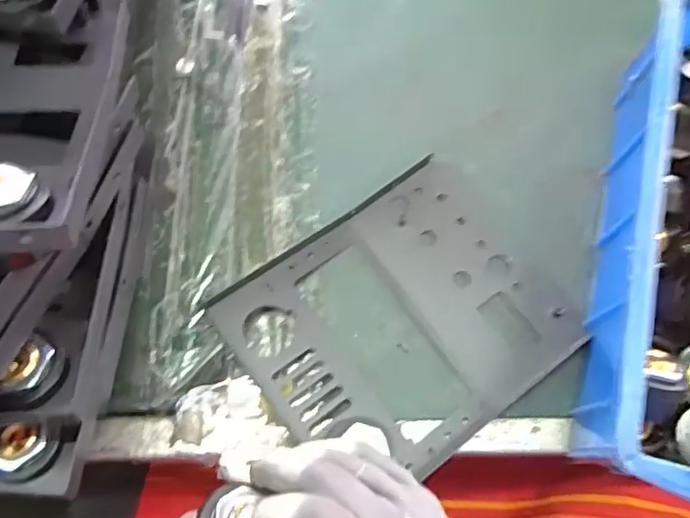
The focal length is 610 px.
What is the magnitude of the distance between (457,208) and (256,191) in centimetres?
13.3

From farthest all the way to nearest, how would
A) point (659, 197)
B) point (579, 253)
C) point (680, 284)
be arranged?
point (579, 253) > point (680, 284) > point (659, 197)

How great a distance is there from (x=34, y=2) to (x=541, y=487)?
58.6 cm

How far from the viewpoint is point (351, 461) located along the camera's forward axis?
0.28 metres

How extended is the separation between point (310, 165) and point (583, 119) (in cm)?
19.5

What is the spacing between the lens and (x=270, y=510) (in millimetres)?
244

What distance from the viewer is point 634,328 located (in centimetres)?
29.6

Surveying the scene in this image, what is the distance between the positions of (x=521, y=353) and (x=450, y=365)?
0.04 meters

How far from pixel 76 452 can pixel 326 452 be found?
0.399 ft

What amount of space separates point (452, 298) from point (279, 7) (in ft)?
0.82

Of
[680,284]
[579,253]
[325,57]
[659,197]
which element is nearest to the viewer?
[659,197]

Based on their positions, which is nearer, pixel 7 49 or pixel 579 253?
pixel 7 49

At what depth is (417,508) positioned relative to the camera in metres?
0.27

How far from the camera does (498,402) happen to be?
35.9cm

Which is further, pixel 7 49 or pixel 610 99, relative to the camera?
pixel 610 99

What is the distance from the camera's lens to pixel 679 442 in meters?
0.31

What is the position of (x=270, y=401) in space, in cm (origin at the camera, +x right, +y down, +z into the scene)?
(-4.3, 8.1, 34.7)

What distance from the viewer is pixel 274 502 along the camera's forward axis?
0.807 ft

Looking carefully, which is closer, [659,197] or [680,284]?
[659,197]

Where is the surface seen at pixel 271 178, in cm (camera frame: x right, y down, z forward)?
(-4.9, -5.4, 40.4)

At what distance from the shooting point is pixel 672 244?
1.197 feet

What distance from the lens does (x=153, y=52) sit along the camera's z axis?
0.43m

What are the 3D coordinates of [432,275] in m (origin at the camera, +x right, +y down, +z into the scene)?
(0.055, 0.010, 0.384)
